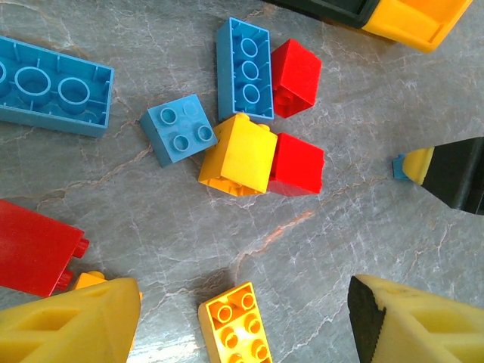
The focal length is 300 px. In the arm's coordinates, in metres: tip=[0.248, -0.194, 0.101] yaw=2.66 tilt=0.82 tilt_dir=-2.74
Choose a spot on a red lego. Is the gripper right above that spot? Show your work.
Red lego: pixel (39, 245)
Spot straight below the gripper: (153, 264)
Error right in the picture ≈ -0.056 m
Error up in the picture ≈ 0.014 m
Picture right, in the arm's axes = (cos(yaw), sin(yaw)) = (cos(2.66), sin(2.66)) = (-0.886, 0.463)
Picture up, in the arm's axes = (-sin(yaw), cos(yaw)) = (-0.463, -0.886)
Move = error right · picture right + error up · picture up = -0.056 · (-0.886, 0.463) + 0.014 · (-0.463, -0.886) = (0.043, -0.038) m
New position = tip + move = (0.248, -0.194) + (0.043, -0.038) = (0.291, -0.232) m
Distance to move = √(0.043² + (-0.038)²) = 0.057 m
Lined up (within 0.02 m)? 0.057 ≥ 0.02, so no
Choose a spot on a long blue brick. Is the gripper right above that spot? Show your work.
Long blue brick: pixel (51, 90)
Spot straight below the gripper: (153, 264)
Error right in the picture ≈ -0.057 m
Error up in the picture ≈ 0.084 m
Picture right, in the arm's axes = (cos(yaw), sin(yaw)) = (cos(2.66), sin(2.66)) = (-0.886, 0.463)
Picture up, in the arm's axes = (-sin(yaw), cos(yaw)) = (-0.463, -0.886)
Move = error right · picture right + error up · picture up = -0.057 · (-0.886, 0.463) + 0.084 · (-0.463, -0.886) = (0.012, -0.101) m
New position = tip + move = (0.248, -0.194) + (0.012, -0.101) = (0.260, -0.295) m
Distance to move = √(0.012² + (-0.101)²) = 0.102 m
Lined up (within 0.02 m)? 0.102 ≥ 0.02, so no
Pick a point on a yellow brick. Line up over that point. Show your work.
Yellow brick: pixel (236, 168)
Spot straight below the gripper: (153, 264)
Error right in the picture ≈ 0.035 m
Error up in the picture ≈ 0.054 m
Picture right, in the arm's axes = (cos(yaw), sin(yaw)) = (cos(2.66), sin(2.66)) = (-0.886, 0.463)
Picture up, in the arm's axes = (-sin(yaw), cos(yaw)) = (-0.463, -0.886)
Move = error right · picture right + error up · picture up = 0.035 · (-0.886, 0.463) + 0.054 · (-0.463, -0.886) = (-0.056, -0.032) m
New position = tip + move = (0.248, -0.194) + (-0.056, -0.032) = (0.192, -0.226) m
Distance to move = √((-0.056)² + (-0.032)²) = 0.064 m
Already lined up (within 0.02 m)? 0.064 ≥ 0.02, so no
